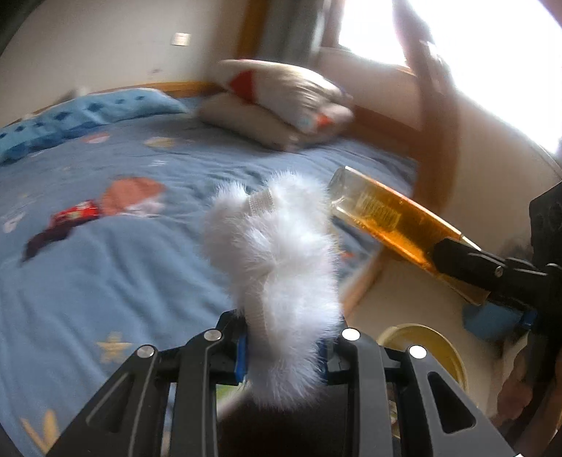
Give an estimate of the distance between point (176, 373) and point (142, 101). I need it in centimeters. Leave out the unit.
120.1
Given point (176, 373) and point (326, 416), return the one closer to the camera.
point (176, 373)
From the camera, how far is point (276, 108)? I need it in centimeters. Leave out the unit.
67.3
How far back from the lens is point (202, 326)? I need it in centimeters. Leave out the unit.
21.0
Is point (142, 101) located more distant from the camera compared to point (310, 118)? Answer yes or no.
Yes
